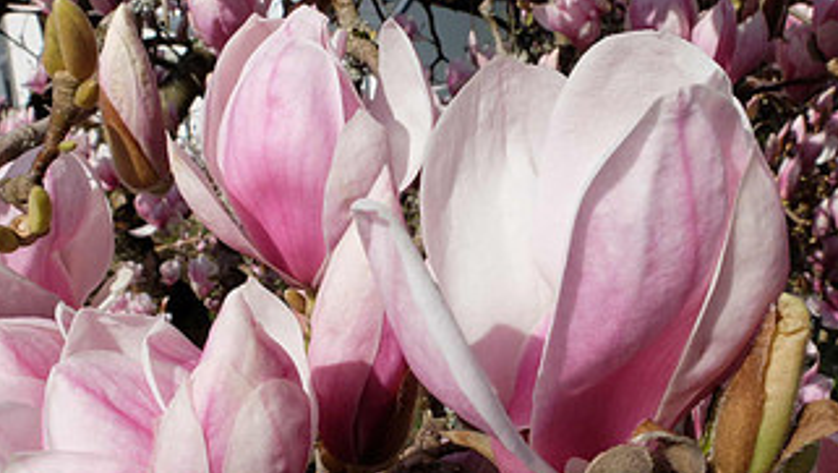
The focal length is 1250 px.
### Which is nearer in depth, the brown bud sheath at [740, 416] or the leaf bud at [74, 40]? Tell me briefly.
That would be the brown bud sheath.

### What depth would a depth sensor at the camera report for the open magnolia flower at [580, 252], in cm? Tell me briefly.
Approximately 23.1 cm.

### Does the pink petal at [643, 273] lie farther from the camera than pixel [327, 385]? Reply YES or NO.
NO

